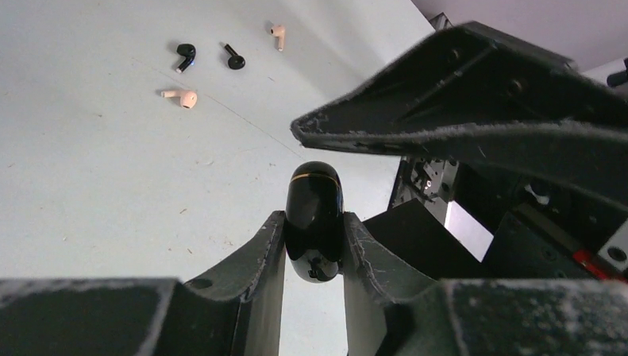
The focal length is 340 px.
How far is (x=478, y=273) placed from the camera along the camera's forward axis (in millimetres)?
172

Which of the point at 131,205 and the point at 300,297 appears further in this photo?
the point at 300,297

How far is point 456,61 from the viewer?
13.4 centimetres

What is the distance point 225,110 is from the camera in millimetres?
364

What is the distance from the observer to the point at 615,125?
3.74 inches

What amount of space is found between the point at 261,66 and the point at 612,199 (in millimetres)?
368

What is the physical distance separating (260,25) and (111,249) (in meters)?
0.295

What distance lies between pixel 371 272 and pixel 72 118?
300 millimetres

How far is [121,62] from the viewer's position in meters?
0.311

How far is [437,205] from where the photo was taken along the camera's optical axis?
545 millimetres

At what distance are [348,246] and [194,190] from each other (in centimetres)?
25.6

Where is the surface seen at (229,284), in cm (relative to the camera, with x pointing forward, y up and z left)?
(7.4, -2.3, 1.8)

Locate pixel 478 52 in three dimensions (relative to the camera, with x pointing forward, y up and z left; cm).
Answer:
(12.6, 4.7, -6.2)

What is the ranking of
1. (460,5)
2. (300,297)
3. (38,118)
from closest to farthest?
(38,118) < (300,297) < (460,5)

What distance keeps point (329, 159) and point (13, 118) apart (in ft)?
1.000

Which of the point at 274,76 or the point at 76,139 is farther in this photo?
the point at 274,76

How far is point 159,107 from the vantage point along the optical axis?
0.325 meters

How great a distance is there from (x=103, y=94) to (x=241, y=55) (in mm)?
152

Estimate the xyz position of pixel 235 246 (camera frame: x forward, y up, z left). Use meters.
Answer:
(0.342, -0.068, 0.078)

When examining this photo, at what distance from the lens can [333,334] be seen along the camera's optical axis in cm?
39.0

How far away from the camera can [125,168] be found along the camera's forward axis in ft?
0.973

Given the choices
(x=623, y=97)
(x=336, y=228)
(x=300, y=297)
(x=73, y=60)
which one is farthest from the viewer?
(x=300, y=297)
